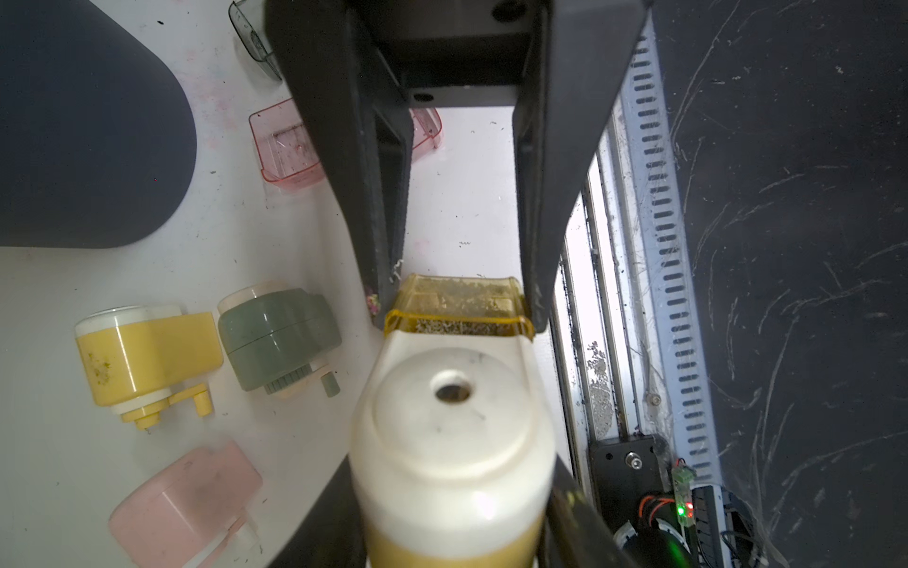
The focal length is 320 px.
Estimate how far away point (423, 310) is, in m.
0.10
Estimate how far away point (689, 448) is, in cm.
29.3
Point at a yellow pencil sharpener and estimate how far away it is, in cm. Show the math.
Pixel: (146, 348)
Endpoints: (139, 306), (163, 409)
Apparent span = sqrt((163 - 139)**2 + (409 - 306)**2) = 106 px
Actual span ~ 7.7 cm
Distance = focal length * actual span / apparent span = 320 * 7.7 / 106 = 23.2 cm
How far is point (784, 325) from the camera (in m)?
0.29
